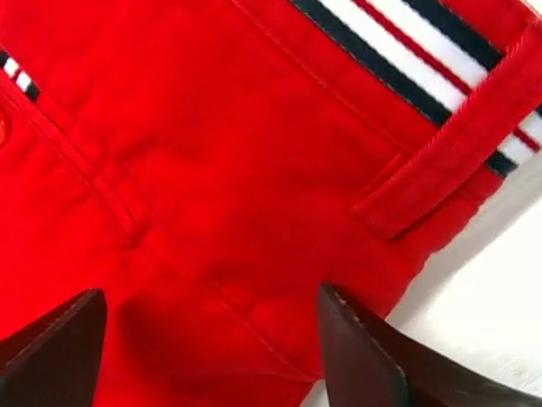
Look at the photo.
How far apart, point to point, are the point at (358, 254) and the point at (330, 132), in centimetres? 3.3 centimetres.
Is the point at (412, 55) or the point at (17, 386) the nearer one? The point at (17, 386).
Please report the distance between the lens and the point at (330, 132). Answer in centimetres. 14.0 centimetres.
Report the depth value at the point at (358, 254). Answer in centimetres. 14.7 centimetres.
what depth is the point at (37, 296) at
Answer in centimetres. 17.8 centimetres.
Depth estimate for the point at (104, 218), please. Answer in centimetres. 16.3 centimetres.
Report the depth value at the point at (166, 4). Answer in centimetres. 14.8 centimetres.
